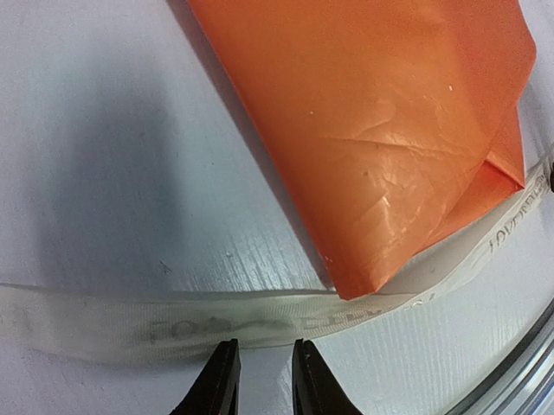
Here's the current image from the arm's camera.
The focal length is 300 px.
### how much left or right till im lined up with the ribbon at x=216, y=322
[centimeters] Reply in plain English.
For the fingers to line up with the ribbon at x=216, y=322, the hand should shift 2 centimetres to the left.

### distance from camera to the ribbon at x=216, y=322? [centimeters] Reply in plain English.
The distance between the camera and the ribbon at x=216, y=322 comes out to 10 centimetres.

